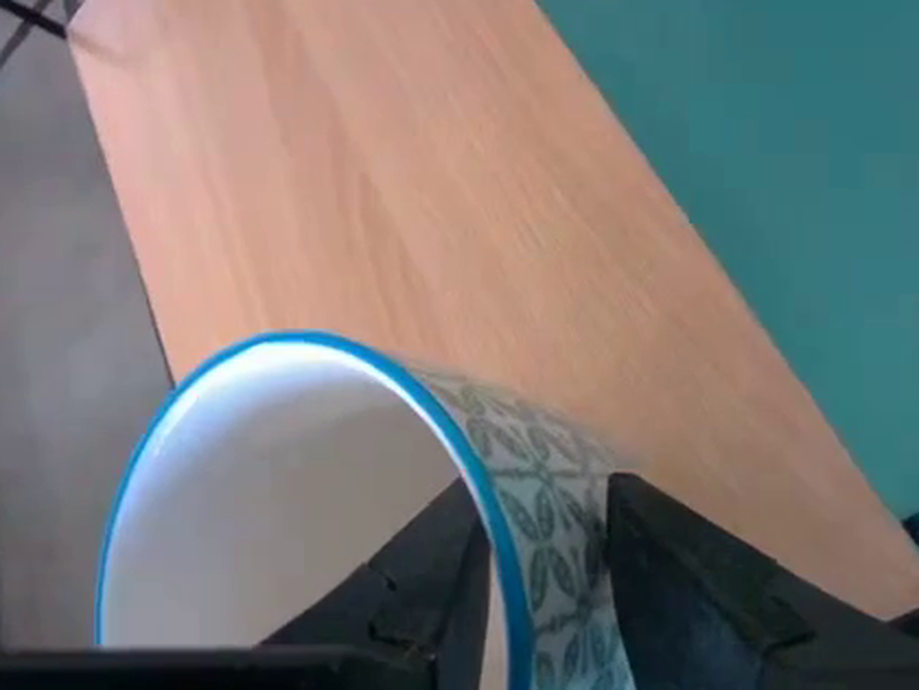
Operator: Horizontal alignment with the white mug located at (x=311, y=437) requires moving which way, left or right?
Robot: Aligning the TCP with the white mug located at (x=311, y=437) requires a shift to the left.
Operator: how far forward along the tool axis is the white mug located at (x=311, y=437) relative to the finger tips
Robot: Along the gripper's pointing direction, the white mug located at (x=311, y=437) lies ahead of the fingertips by 3.0 centimetres.
